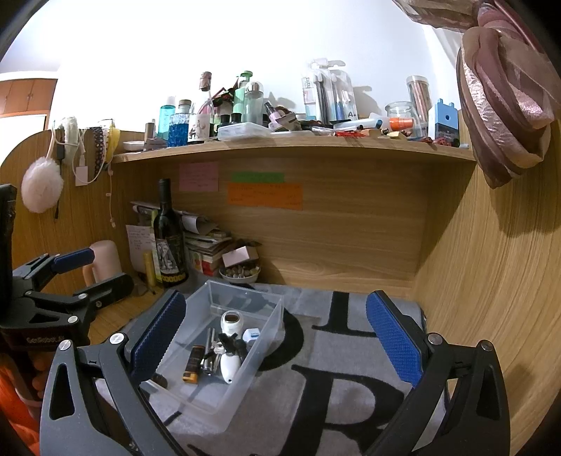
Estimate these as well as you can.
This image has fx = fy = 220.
Question: depth from camera for the spot at 379,66
Measure in inches. No need to be exact. Digits only.
Answer: 15

Question: Along the camera's optical axis, how much farther is the spot at 291,80 than the spot at 200,322? Measure in inches. No need to be exact. Digits only.
Answer: 3

Question: Looking at this photo, what's the depth of the spot at 298,218? Measure in inches. No need to be exact. Digits only.
Answer: 21

